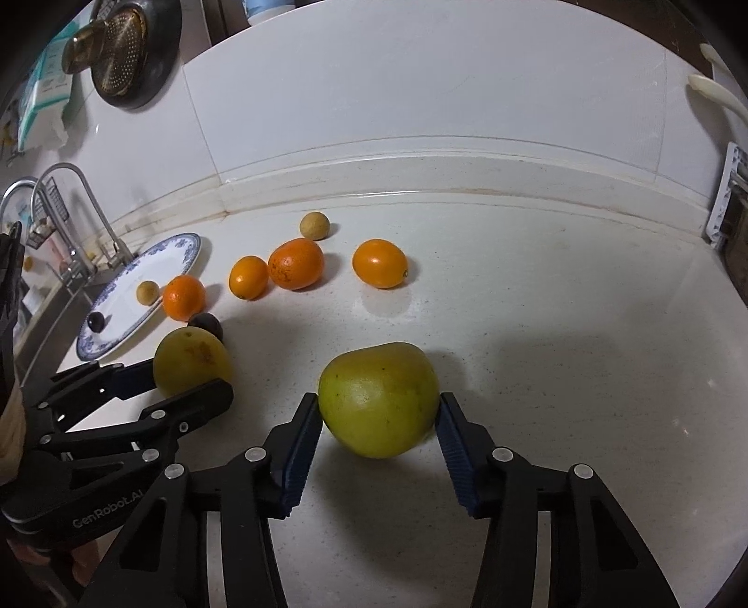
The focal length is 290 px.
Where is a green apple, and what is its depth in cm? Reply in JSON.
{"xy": [377, 393], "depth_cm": 9.5}
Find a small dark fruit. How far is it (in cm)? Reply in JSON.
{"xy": [206, 322], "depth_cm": 16.8}
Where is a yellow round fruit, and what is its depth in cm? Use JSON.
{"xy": [190, 358], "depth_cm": 12.2}
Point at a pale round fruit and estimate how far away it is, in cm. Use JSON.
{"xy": [315, 224], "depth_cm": 23.7}
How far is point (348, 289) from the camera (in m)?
0.200
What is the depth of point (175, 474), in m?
0.058
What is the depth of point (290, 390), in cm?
15.1
